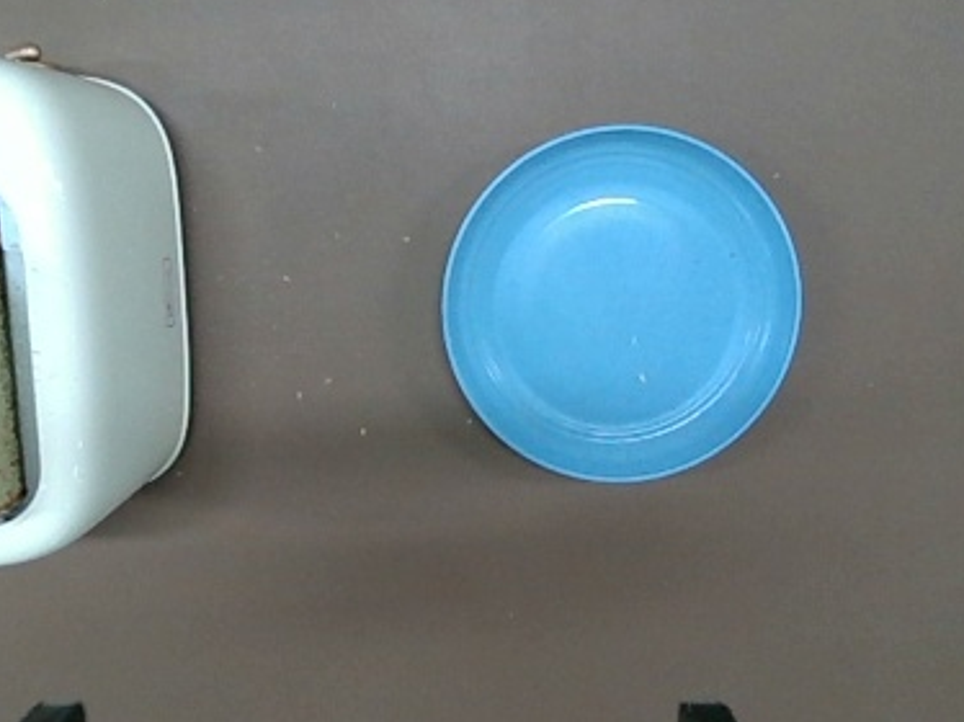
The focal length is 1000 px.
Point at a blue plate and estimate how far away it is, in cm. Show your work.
Position in the image: (622, 295)
Endpoints: (444, 304), (800, 304)
Size in pixels = 800 - 444 = 356 px
Real size ≈ 19.7 cm
Distance = focal length · real size / size in pixels = 1000 · 19.7 / 356 = 55.3 cm
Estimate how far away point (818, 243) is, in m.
0.568
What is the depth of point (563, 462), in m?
0.569
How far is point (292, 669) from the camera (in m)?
0.609
